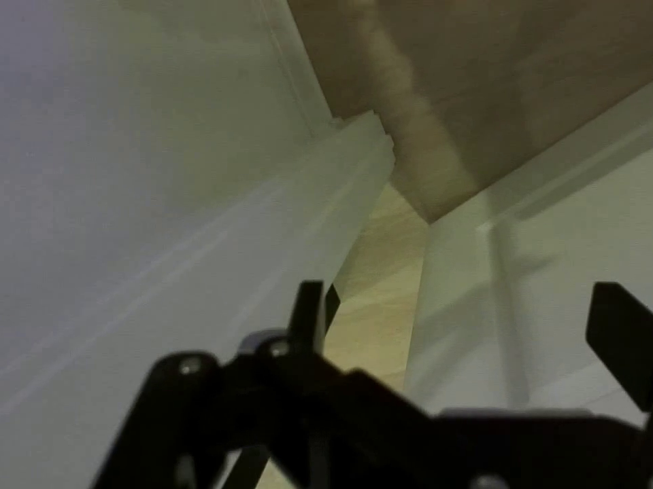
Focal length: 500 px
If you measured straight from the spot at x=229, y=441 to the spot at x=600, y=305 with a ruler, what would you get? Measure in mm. 114
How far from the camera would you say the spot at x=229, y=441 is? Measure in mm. 115
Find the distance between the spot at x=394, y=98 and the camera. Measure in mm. 1240
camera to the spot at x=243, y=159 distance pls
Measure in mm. 757
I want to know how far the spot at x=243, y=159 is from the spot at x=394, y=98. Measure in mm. 613
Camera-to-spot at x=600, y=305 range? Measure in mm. 148
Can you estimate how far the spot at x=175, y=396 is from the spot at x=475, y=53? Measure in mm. 1221
